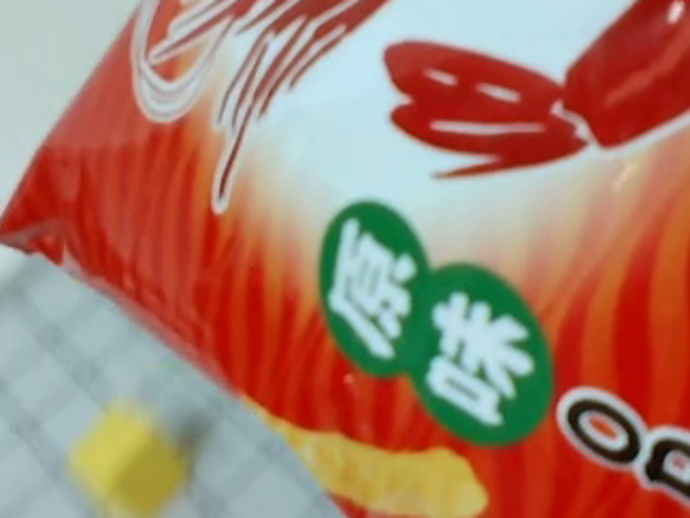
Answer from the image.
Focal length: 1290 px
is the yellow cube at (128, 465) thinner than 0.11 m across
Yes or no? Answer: Yes.
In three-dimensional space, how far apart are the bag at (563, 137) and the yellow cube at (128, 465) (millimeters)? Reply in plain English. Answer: The segment joining the bag at (563, 137) and the yellow cube at (128, 465) has a length of 473 mm.
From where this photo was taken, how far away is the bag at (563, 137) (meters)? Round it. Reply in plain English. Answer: The camera is separated from the bag at (563, 137) by 0.12 m.
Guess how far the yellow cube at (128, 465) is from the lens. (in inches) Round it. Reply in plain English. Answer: The range from the camera to the yellow cube at (128, 465) is 22 in.
